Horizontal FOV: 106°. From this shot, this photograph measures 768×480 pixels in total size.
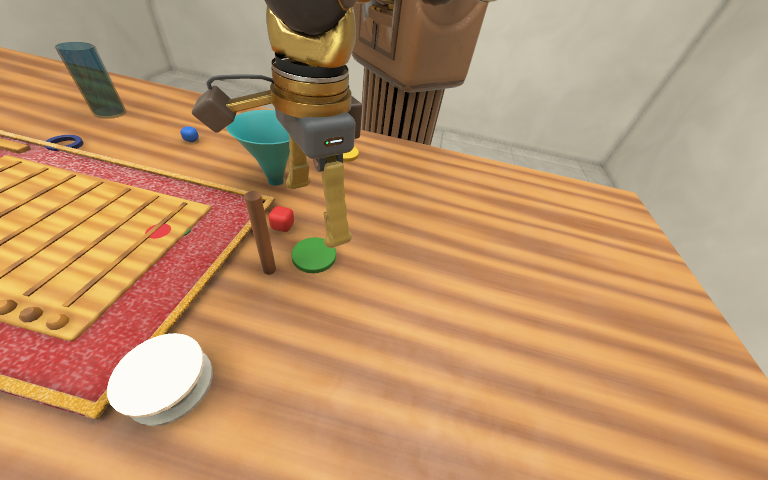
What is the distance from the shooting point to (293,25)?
0.210 m

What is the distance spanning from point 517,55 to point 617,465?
253.1cm

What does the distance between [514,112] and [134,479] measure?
278.6cm

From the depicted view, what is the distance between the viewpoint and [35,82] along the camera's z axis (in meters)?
0.638

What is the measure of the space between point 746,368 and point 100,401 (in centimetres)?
71.7

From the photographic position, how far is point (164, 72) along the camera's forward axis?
2.668m

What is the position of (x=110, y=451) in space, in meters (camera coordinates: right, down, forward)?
(-0.221, 0.171, 0.235)

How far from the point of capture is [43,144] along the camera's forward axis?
480mm

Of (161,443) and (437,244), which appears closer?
(161,443)

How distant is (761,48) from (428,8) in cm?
201.9

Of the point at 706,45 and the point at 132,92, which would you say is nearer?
the point at 132,92

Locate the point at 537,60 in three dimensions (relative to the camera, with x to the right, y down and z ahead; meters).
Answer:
(1.116, -1.305, 2.119)

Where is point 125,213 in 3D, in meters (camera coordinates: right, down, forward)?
(-0.356, -0.037, 0.402)

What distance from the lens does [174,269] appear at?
356mm

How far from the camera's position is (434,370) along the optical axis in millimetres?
316

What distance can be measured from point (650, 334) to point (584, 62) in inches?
95.62

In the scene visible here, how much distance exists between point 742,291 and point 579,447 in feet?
5.735

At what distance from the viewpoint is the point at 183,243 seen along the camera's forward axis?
1.265 ft

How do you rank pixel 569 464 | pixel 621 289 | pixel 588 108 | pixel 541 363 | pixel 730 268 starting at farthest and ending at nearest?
pixel 588 108 → pixel 730 268 → pixel 621 289 → pixel 541 363 → pixel 569 464

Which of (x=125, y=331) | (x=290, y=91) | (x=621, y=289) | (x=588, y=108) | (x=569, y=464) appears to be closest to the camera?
(x=290, y=91)

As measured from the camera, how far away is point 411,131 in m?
0.969

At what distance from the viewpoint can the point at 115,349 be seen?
285mm

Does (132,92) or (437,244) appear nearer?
(437,244)
